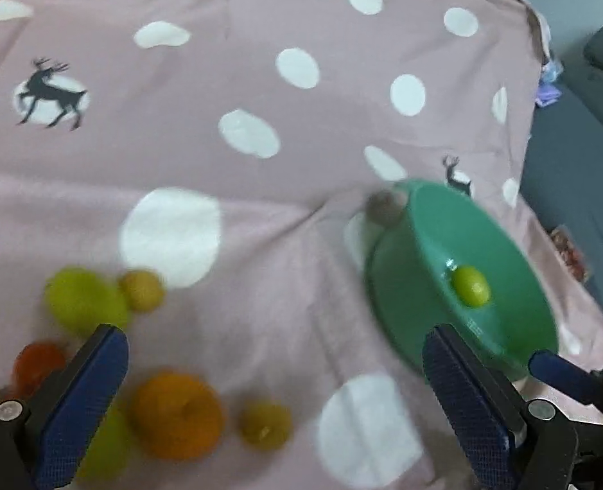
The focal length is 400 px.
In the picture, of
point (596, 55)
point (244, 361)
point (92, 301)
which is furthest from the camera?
point (596, 55)

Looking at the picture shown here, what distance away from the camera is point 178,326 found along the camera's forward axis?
0.738 feet

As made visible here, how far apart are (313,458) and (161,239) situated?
16.5 centimetres

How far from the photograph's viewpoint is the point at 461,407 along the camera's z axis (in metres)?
0.087

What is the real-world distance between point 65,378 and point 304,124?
428 mm

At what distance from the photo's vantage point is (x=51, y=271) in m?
0.195

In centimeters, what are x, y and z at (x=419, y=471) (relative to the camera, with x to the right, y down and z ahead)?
(7.3, 13.8, 20.5)

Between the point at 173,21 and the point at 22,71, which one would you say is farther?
the point at 173,21

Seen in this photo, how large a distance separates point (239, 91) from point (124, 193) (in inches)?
9.84

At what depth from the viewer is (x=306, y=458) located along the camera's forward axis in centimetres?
20.8

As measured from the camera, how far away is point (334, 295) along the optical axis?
27.3 centimetres

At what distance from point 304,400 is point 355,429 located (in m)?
0.037

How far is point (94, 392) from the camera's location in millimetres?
82

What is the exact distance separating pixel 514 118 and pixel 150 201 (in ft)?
2.286

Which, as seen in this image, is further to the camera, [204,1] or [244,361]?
[204,1]

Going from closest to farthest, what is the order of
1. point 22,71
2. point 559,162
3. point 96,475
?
point 96,475 → point 22,71 → point 559,162

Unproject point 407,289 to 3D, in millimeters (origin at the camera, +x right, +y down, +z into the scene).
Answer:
(78, 33, 284)

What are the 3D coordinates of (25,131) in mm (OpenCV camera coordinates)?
(-206, -81, 234)

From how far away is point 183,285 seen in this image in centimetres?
24.5

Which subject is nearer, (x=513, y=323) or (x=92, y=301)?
(x=92, y=301)

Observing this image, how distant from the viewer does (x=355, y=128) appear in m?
0.531

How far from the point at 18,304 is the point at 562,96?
110.6 centimetres

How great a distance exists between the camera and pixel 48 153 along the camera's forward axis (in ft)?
0.771
